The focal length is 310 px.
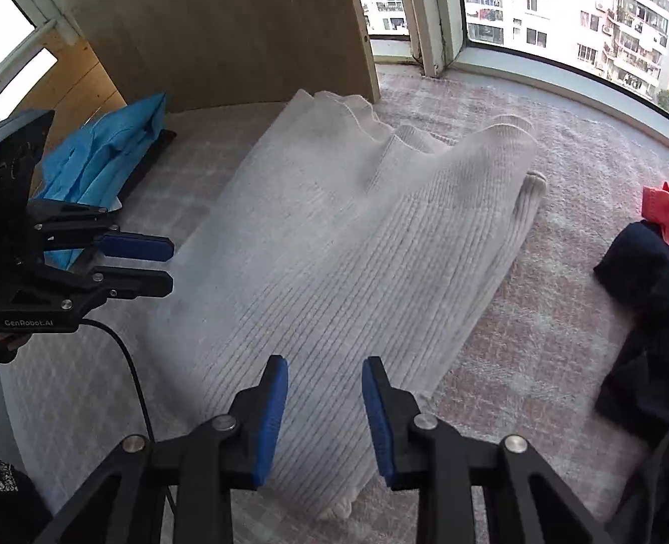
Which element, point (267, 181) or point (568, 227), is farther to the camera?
point (267, 181)

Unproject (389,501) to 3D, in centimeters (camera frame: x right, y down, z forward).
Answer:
(3.1, 12.1, 12.8)

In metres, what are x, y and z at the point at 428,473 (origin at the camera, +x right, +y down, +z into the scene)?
(0.022, 0.046, 0.058)

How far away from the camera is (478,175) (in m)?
0.185

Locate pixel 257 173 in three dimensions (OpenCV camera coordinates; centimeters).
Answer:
(-6.0, -7.9, 23.0)

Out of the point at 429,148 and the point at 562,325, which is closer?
the point at 562,325

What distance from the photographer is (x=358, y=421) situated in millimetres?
145

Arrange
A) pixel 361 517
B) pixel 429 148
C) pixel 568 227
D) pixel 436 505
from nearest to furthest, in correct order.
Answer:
1. pixel 436 505
2. pixel 361 517
3. pixel 568 227
4. pixel 429 148

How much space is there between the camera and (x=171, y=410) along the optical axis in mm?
184

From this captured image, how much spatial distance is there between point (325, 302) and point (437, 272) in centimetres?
6.6

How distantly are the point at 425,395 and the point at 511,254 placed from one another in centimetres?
10.0

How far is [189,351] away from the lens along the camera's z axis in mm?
183

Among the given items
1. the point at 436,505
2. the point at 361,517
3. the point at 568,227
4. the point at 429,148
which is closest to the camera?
the point at 436,505

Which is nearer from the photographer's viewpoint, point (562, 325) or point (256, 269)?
point (562, 325)

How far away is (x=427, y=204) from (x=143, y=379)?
250mm

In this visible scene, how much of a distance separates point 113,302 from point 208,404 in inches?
7.25

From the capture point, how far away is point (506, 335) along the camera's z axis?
5.90 inches

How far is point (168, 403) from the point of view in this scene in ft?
0.615

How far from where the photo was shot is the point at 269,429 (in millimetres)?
78

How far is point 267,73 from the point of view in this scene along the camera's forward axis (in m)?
0.292

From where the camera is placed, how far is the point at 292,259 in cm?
19.2

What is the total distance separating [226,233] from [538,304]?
0.705 feet

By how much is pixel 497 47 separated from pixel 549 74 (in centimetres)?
7.3
